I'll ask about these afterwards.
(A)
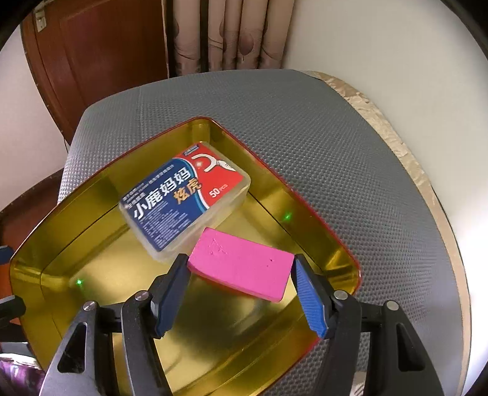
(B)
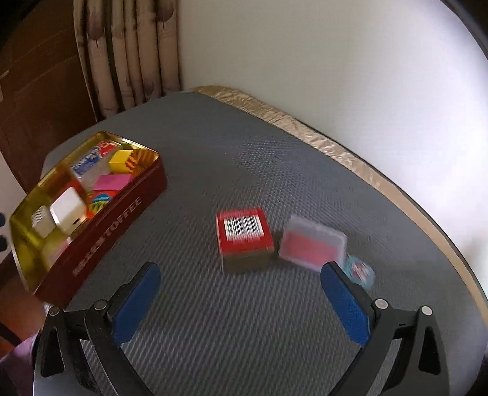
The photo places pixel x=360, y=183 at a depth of 292 mm.
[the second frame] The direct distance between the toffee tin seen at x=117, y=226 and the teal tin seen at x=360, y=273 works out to 271 mm.
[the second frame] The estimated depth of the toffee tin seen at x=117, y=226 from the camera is 180 mm.
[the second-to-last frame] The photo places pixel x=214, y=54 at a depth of 464 mm.
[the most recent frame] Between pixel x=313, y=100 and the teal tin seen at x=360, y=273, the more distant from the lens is pixel x=313, y=100.
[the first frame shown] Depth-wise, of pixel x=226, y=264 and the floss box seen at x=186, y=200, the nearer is pixel x=226, y=264.
